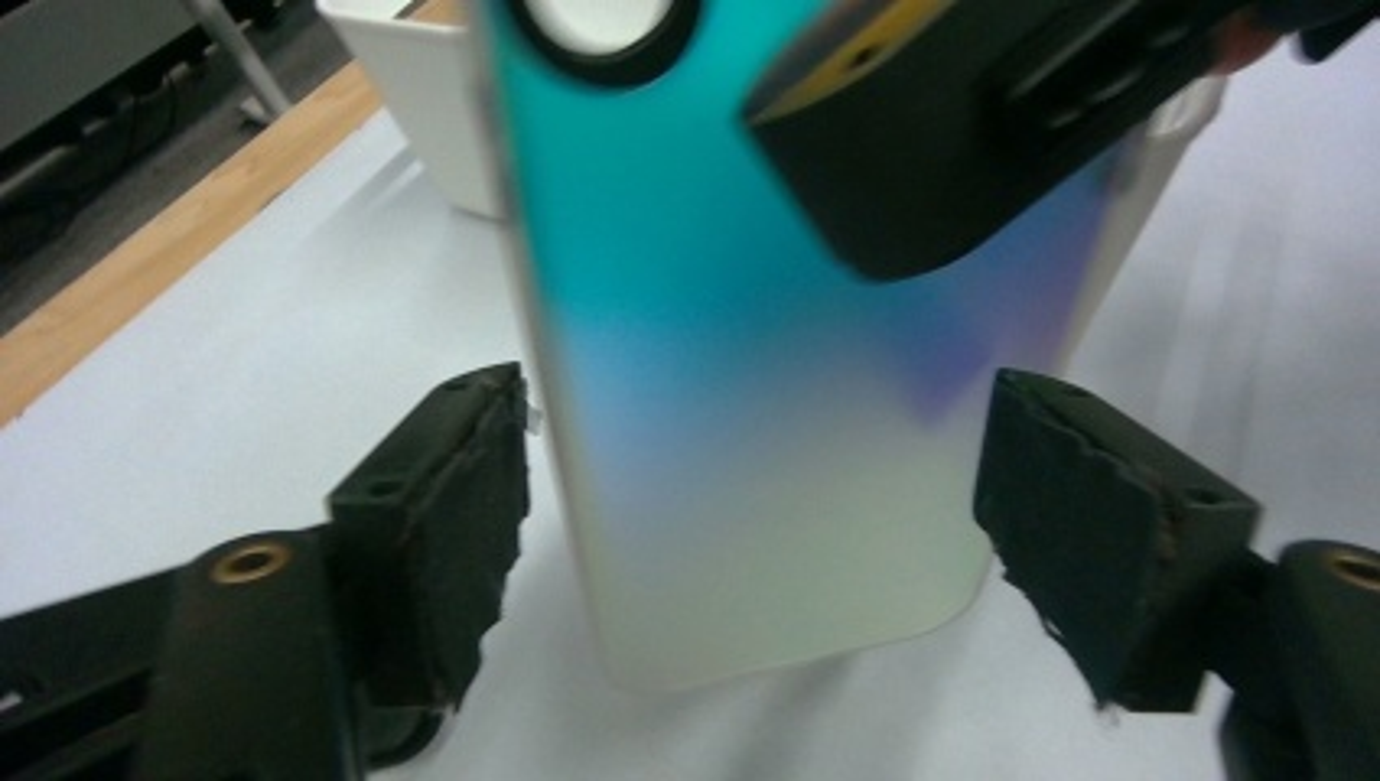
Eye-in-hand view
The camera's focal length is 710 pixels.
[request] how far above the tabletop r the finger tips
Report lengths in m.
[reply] About 0.100m.
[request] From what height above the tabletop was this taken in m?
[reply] About 0.198m.
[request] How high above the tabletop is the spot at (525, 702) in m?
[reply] About 0.000m.
